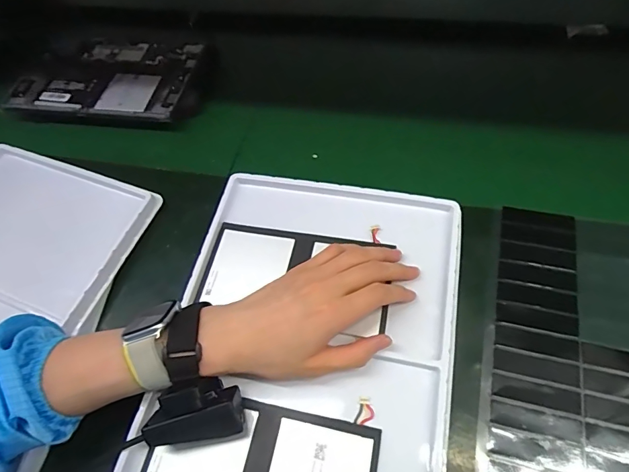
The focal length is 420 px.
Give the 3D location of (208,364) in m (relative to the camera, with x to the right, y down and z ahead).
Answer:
(-0.079, 0.096, 0.312)

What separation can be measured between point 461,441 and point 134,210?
1.275ft

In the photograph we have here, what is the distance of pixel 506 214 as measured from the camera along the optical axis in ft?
1.413

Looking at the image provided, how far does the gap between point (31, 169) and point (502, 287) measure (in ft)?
1.783

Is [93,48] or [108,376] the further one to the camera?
[93,48]

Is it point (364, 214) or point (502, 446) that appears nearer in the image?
point (502, 446)

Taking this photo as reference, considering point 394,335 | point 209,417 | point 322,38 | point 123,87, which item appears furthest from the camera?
point 322,38

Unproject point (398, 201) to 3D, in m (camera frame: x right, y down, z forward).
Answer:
(0.084, -0.034, 0.413)

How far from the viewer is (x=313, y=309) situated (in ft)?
1.036

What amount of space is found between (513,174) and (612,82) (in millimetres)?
246

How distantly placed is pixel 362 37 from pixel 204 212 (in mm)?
389

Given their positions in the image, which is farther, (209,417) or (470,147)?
(470,147)

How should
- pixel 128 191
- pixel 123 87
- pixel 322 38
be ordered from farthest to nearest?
pixel 322 38
pixel 123 87
pixel 128 191

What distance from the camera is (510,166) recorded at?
49.6 centimetres

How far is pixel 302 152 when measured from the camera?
50.6 centimetres

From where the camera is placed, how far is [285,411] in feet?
1.093

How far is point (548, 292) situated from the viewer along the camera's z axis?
0.390m

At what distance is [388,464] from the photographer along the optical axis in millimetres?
318

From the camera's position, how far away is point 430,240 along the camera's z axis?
0.388 m

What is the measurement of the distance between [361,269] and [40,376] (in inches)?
10.09

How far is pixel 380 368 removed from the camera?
0.342 m

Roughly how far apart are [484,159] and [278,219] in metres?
0.265

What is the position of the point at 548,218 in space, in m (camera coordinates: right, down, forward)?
(0.240, -0.018, 0.426)
